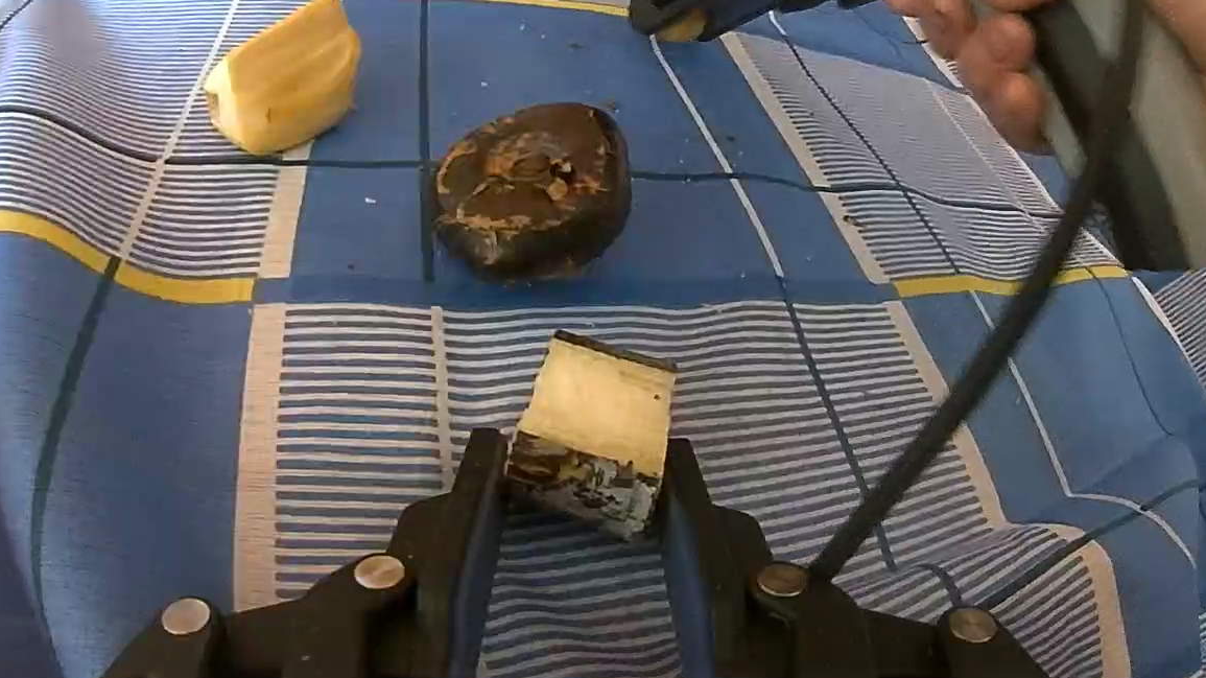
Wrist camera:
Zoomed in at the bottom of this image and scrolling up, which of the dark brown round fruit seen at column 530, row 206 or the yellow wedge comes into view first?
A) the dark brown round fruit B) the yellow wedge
A)
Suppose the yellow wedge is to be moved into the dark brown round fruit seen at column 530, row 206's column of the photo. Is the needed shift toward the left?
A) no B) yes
A)
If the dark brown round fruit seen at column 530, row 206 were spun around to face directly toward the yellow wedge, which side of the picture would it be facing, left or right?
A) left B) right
A)
